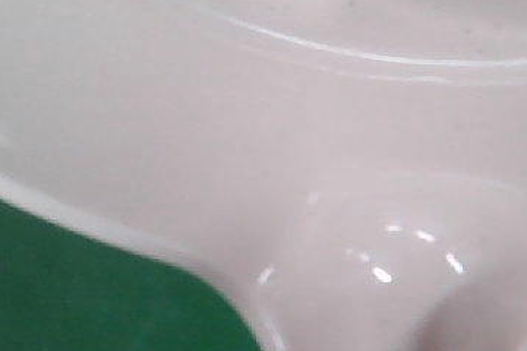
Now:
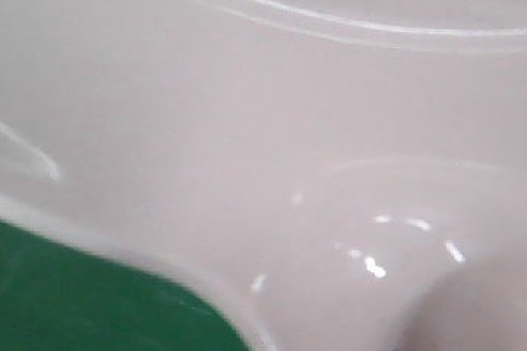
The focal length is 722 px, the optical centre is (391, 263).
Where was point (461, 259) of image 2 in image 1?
[468, 267]
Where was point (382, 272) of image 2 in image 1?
[388, 278]
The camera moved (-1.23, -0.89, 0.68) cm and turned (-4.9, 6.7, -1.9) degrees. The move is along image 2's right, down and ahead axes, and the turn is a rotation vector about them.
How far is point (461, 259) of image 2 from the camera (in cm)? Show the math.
Same point in image 1: (468, 267)
Lens distortion: small
With the camera's turn undone = (468, 267) rotated by (4.9, -6.7, 1.9) degrees = (384, 206)
Disparity in x = 384 - 461 = -77 px
Pixels from centre = 384 - 391 = -7 px
Depth = (focal length · move right - pixels from centre · move ahead) / disparity = (722 · (-1.23) - (-7) · 0.68) / (-77) = (-888.06 - (-4.76)) / (-77) = -883.3 / (-77) = 11.5 cm
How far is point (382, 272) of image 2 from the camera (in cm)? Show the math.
Same point in image 1: (388, 278)
Lens distortion: small
With the camera's turn undone = (388, 278) rotated by (4.9, -6.7, 1.9) degrees = (304, 214)
Disparity in x = 304 - 382 = -78 px
Pixels from centre = 304 - 391 = -87 px
Depth = (focal length · move right - pixels from centre · move ahead) / disparity = (722 · (-1.23) - (-87) · 0.68) / (-78) = (-888.06 - (-59.16)) / (-78) = -828.9 / (-78) = 10.6 cm
